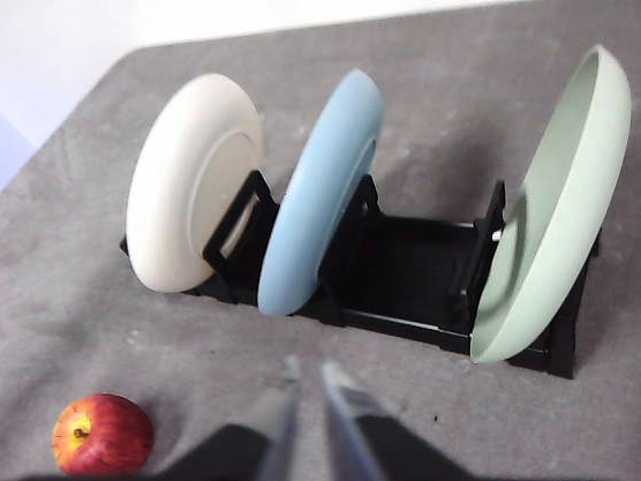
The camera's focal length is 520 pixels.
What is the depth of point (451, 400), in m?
0.378
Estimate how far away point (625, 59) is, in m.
0.504
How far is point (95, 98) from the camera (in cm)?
90.5
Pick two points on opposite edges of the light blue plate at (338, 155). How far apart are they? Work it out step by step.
True size ≈ 17.8 cm
Opposite edges: (267, 313), (371, 79)
Size in pixels = √((371 − 267)² + (313 − 79)²) = 256 px
